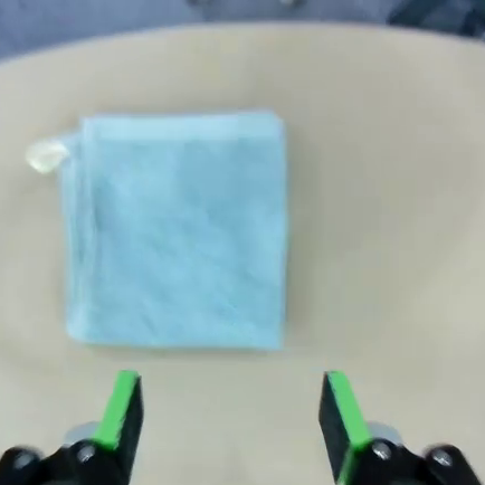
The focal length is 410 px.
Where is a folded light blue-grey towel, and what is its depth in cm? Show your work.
Pixel: (180, 230)
Endpoints: (172, 116), (177, 347)
Size in the image = √((177 - 172)² + (347 - 116)²) = 231 px
Actual size ≈ 17.8 cm
Depth = focal length × actual size / size in the image = 410 × 17.8 / 231 = 31.6 cm
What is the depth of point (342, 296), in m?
0.316
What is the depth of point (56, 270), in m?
0.325
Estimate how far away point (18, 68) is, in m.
0.300
